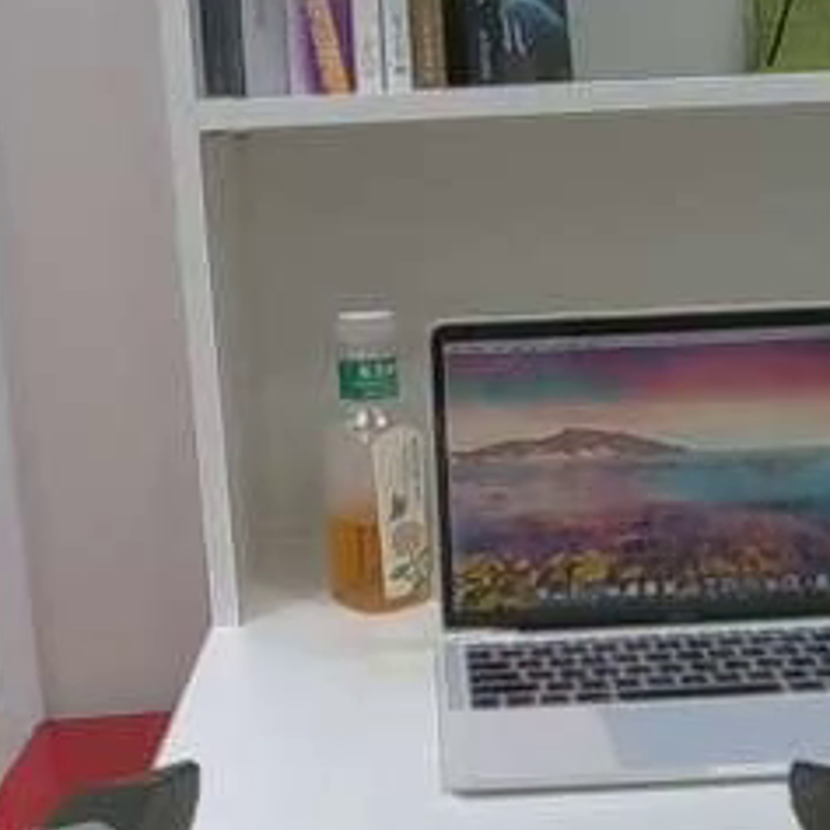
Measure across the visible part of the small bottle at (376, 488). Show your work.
Physical span ~ 20.5 cm
Opposite edges: (369, 312), (382, 609)
Span in pixels = sqrt((382 - 369)**2 + (609 - 312)**2) = 297 px
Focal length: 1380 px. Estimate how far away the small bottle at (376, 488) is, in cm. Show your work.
Depth = focal length * physical span / span in pixels = 1380 * 20.5 / 297 = 95.3 cm
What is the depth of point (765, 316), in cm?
78.6
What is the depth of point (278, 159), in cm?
109.7
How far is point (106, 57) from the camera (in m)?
1.087
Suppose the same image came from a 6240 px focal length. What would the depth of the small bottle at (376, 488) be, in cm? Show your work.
Depth = focal length * physical span / span in pixels = 6240 * 20.5 / 297 = 430.7 cm
